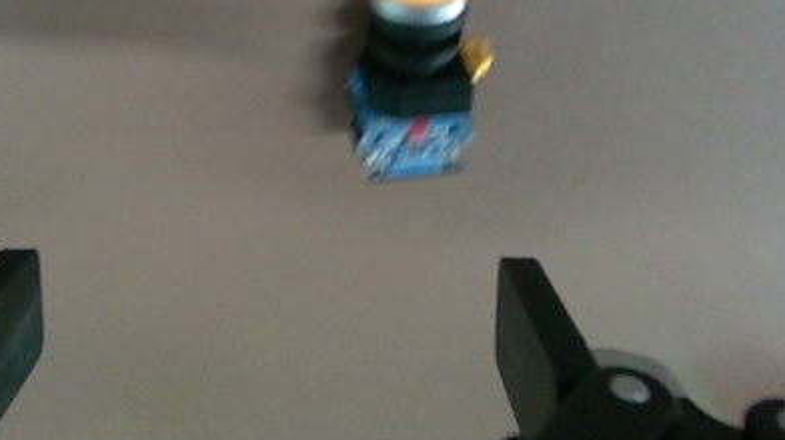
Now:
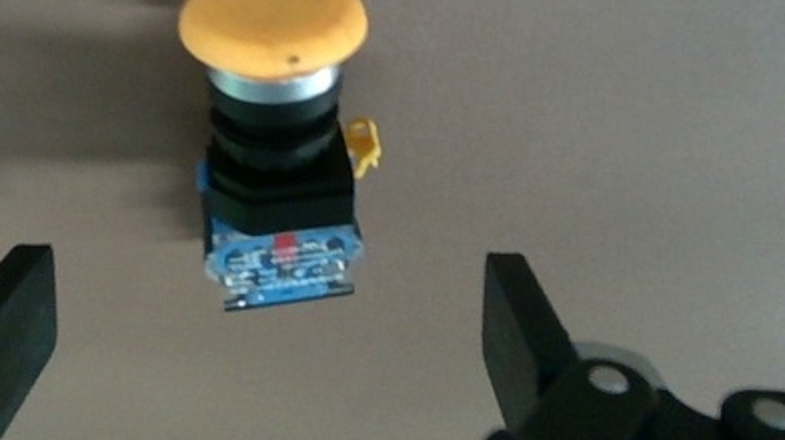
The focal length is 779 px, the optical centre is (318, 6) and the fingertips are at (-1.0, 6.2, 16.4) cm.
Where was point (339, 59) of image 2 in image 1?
out of view
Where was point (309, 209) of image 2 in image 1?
[438, 104]
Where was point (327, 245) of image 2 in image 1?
[447, 132]
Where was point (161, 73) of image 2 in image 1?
[322, 0]
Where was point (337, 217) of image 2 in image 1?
[458, 111]
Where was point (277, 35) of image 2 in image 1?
out of view
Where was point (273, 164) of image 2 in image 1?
[414, 70]
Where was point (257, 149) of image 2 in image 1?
[402, 58]
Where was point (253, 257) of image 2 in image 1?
[393, 140]
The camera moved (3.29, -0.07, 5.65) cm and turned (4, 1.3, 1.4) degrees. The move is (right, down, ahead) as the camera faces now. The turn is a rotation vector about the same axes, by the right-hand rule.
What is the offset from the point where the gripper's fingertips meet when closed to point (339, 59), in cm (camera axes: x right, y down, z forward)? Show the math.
In image 1: out of view, so can't triangulate
Depth by eye ≈ 15.3 cm
Right of the camera = (x - centre x) * depth / focal length = (339 - 318) * 15.3 / 779 = 0.4 cm
Down from the camera = (y - centre y) * depth / focal length = (59 - 6) * 15.3 / 779 = 1.0 cm
From the fingertips = (right, down, depth) - fingertips = (0.4, 1.0, 15.3) - (-1.0, 6.2, 16.4) = (1.4, -5.2, -1.1) cm
Would the fingertips close on that exact spot? no
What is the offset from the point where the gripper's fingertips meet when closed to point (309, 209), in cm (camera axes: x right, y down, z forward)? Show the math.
In image 1: (438, 104)
Lens distortion: small
With the camera's turn undone = (438, 104) rotated by (-4, -1.3, -1.4) degrees = (424, 157)
Shift in x = 424 - 309 = 115 px
Pixels from centre = 424 - 318 = 106 px
Depth = (focal length * move right - pixels from centre * move ahead) / shift = (779 * 3.29 - 106 * 5.65) / 115 = (2562.91 - 598.9) / 115 = 1964.01 / 115 = 17.1 cm
Right of the camera = (x - centre x) * depth / focal length = (309 - 318) * 17.1 / 779 = -0.2 cm
Down from the camera = (y - centre y) * depth / focal length = (209 - 6) * 17.1 / 779 = 4.5 cm
From the fingertips = (right, down, depth) - fingertips = (-0.2, 4.5, 17.1) - (-1.0, 6.2, 16.4) = (0.8, -1.7, 0.7) cm
Would the fingertips close on that exact spot? maybe
